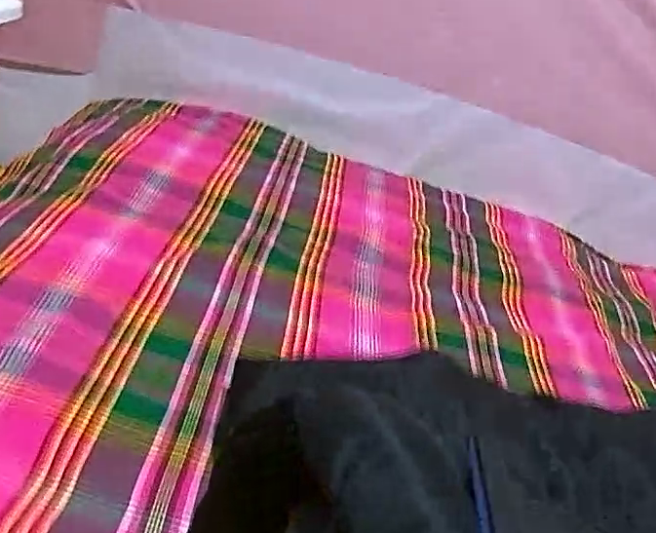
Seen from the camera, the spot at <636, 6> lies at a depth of 81.1 cm.
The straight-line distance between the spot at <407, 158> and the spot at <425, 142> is 3.9 cm.
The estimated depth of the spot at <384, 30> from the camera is 88.7 cm.
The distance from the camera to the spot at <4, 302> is 43.4 cm.
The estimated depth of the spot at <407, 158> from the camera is 97.2 cm.
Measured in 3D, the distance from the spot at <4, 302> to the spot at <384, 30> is 69.2 cm.
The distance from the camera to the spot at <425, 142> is 95.8 cm.
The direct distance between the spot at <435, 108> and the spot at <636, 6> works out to 37.9 cm.
